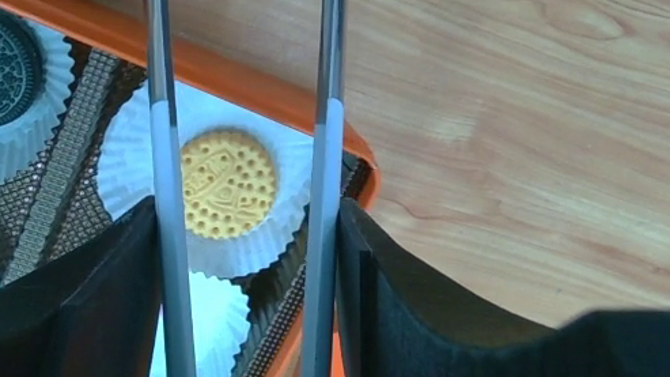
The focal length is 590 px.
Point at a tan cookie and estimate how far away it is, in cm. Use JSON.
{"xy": [227, 181], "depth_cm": 25.0}
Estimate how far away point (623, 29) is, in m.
0.270
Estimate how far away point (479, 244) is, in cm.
29.7
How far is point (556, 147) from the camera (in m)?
0.285
